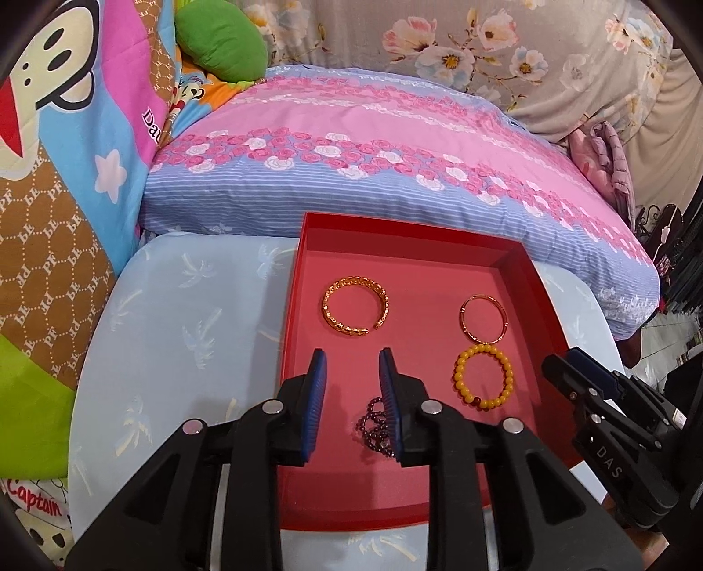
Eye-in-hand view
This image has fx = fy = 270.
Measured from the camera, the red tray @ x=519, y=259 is 26.4cm away.
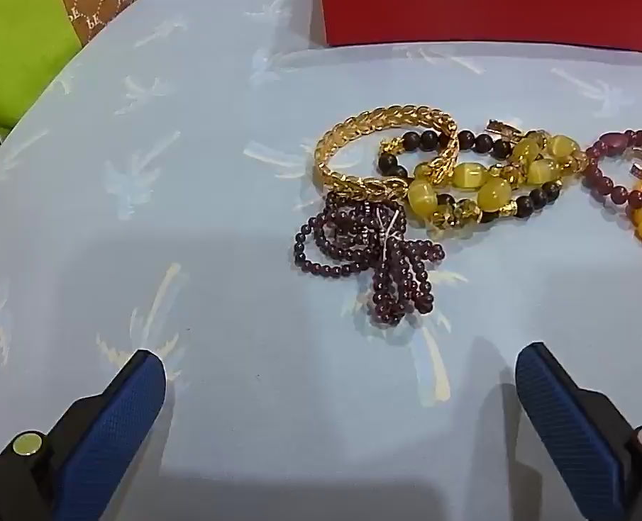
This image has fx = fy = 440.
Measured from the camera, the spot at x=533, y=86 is 20.0cm away.
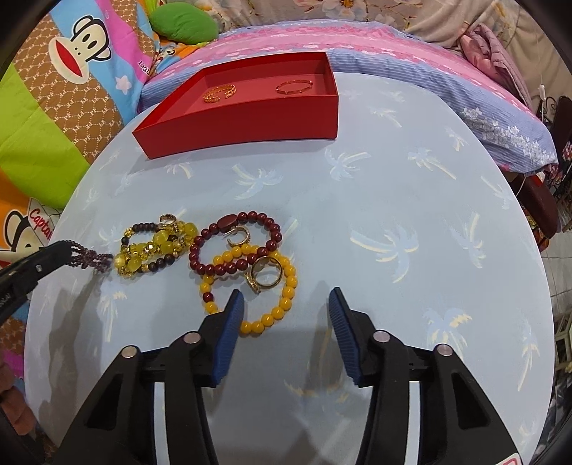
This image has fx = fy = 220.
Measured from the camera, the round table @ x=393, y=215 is 15.6cm away.
